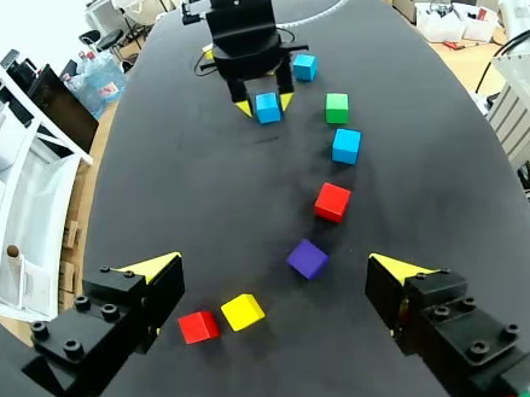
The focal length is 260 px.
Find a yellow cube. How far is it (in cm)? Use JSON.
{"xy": [242, 311], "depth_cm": 21.9}
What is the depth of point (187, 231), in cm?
30.5
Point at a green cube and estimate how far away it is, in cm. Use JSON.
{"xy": [336, 106], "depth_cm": 32.7}
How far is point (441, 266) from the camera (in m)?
0.224
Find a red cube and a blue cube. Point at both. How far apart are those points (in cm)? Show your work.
Red cube: at (332, 202), depth ≈ 26.2 cm
Blue cube: at (345, 146), depth ≈ 29.3 cm
Gap in the image plane ≈ 6.5 cm
Depth gap = 29.3 - 26.2 = 3.1 cm
Total distance = sqrt(gap in the image plane^2 + depth gap^2) = sqrt(6.5^2 + 3.1^2) = 7.2 cm
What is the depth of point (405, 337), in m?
0.062
